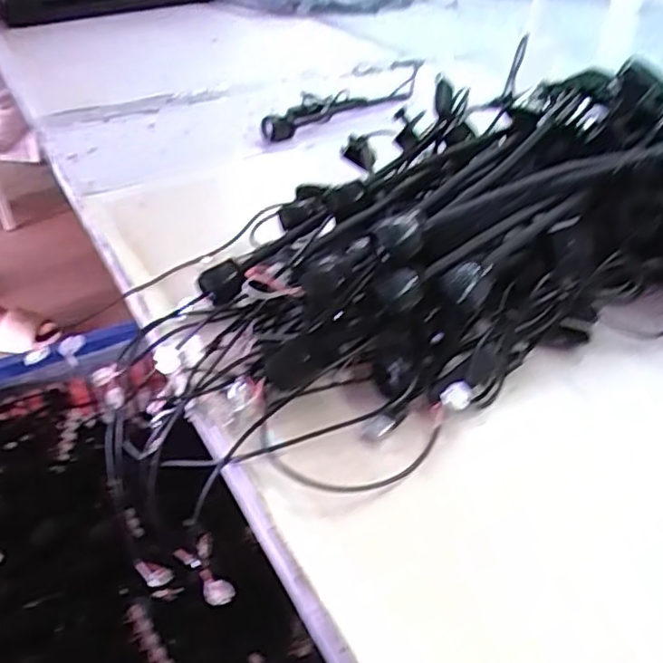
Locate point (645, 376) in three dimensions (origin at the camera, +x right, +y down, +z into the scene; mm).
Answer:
(193, 28, 403)

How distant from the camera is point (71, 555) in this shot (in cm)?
69.7

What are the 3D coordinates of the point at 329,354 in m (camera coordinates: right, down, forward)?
(-0.001, 0.013, 0.379)

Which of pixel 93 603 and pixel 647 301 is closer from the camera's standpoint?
pixel 647 301

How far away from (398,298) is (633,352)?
16.1 centimetres

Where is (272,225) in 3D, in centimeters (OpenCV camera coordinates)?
(-4.8, -8.5, 52.5)

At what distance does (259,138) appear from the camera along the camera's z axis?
0.697 metres

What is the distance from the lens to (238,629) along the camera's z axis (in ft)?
2.475

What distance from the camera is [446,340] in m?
0.396

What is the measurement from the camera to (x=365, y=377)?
0.390m

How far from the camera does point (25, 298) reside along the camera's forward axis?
212.6cm

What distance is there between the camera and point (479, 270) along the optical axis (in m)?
0.381

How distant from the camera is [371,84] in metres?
0.941

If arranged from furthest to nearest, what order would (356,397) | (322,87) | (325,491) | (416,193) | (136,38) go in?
(136,38) > (322,87) > (416,193) > (356,397) > (325,491)

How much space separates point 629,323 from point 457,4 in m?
0.992

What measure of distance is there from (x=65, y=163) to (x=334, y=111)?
0.311 meters

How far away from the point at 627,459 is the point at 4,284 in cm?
216.1

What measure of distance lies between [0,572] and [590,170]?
0.665 meters

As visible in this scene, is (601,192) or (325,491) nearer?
(325,491)

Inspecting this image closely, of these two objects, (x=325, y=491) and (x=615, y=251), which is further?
(x=615, y=251)

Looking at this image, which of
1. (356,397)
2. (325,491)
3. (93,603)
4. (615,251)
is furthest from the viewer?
(93,603)

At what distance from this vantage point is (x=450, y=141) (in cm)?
50.8

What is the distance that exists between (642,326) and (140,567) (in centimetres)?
37.0
